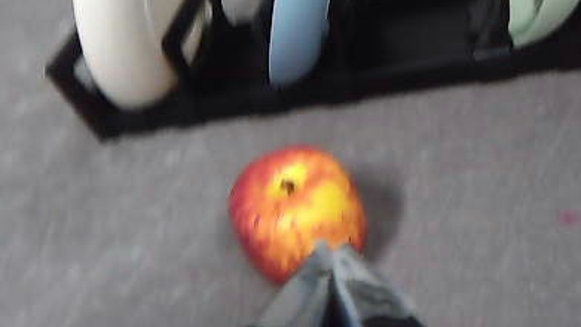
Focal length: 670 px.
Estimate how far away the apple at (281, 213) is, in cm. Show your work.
Physical size ≈ 6.6 cm
Opposite edges: (236, 233), (354, 184)
Apparent size = √((354 − 236)² + (233 − 184)²) = 128 px
Depth = focal length × physical size ÷ apparent size = 670 × 6.6 ÷ 128 = 34.5 cm
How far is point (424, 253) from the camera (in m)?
0.366
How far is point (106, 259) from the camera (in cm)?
44.4
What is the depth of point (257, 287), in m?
0.386
